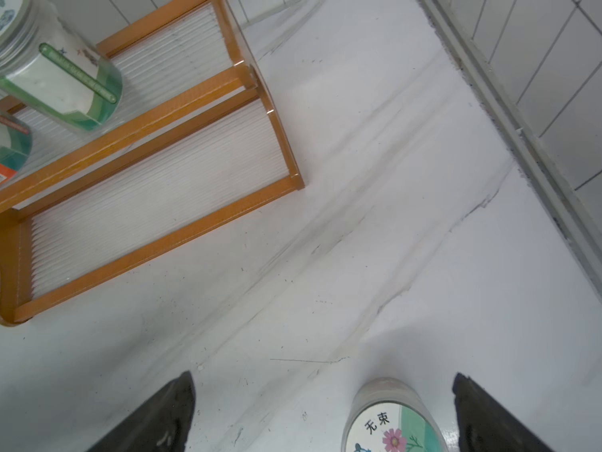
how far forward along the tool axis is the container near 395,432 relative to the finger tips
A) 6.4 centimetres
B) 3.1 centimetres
A
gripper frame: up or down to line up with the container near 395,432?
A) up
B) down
B
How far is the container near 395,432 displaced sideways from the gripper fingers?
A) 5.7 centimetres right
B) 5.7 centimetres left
A
